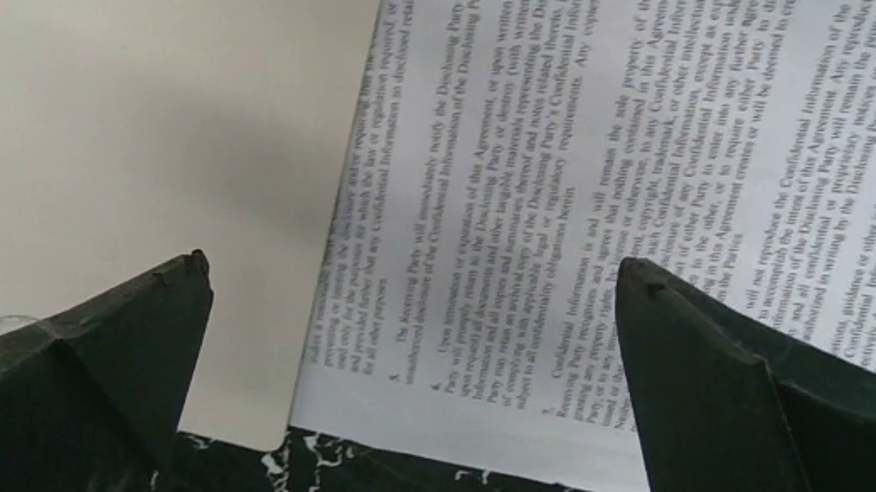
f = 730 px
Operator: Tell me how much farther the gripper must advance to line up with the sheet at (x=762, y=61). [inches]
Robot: 2.4
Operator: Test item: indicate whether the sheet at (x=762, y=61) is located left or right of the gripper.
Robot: right
